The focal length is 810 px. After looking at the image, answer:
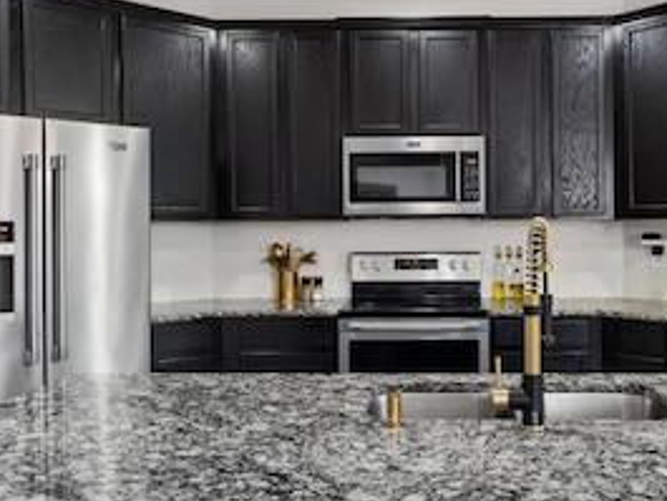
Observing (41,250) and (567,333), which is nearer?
(41,250)

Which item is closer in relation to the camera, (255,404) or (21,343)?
(255,404)

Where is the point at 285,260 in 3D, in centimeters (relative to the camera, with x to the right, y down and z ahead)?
(-26, 5, 472)

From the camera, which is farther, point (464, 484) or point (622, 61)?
point (622, 61)

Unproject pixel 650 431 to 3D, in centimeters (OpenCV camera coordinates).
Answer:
(66, 38, 163)

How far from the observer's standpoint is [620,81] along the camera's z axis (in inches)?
165

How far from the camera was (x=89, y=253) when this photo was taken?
11.3 feet

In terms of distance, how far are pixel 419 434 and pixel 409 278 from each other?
111 inches

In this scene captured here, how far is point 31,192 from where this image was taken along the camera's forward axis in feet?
10.8

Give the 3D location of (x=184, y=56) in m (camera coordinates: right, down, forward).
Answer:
(-0.77, -1.03, 4.37)

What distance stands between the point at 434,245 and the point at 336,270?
59 cm

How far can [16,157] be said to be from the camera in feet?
10.7

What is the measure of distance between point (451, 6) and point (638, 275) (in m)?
1.87

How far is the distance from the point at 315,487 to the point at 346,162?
3072 millimetres

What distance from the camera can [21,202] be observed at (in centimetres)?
327

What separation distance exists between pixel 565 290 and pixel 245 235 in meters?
1.89

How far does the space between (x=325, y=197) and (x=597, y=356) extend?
1.66m

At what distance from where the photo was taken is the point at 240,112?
4450mm

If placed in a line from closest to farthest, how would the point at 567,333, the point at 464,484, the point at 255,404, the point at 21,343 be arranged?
the point at 464,484, the point at 255,404, the point at 21,343, the point at 567,333

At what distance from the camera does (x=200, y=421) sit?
1.85 m

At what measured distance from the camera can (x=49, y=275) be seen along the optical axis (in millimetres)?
3328

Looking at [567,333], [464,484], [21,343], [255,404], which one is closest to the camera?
[464,484]

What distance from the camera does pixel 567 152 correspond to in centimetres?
423
